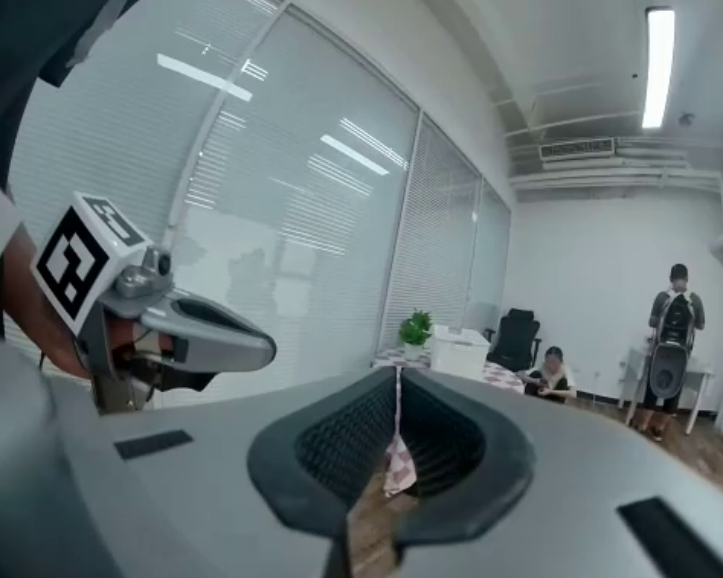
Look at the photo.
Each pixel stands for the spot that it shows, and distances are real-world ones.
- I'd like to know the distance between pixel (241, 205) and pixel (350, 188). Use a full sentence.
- The distance of pixel (241, 205) from pixel (350, 188) is about 54 cm.
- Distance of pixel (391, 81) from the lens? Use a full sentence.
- The distance from the camera to pixel (391, 81) comes out to 111 cm.
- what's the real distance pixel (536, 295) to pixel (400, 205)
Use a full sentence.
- The straight-line distance between pixel (536, 295) and pixel (400, 205) is 253 cm.
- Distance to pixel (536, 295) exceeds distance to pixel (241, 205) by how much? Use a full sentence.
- Relative to pixel (241, 205), pixel (536, 295) is further back by 174 cm.
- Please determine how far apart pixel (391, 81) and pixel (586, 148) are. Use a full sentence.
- The vector from pixel (391, 81) to pixel (586, 148) has a length of 234 cm.
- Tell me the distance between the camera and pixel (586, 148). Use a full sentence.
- The distance from the camera to pixel (586, 148) is 150 cm.
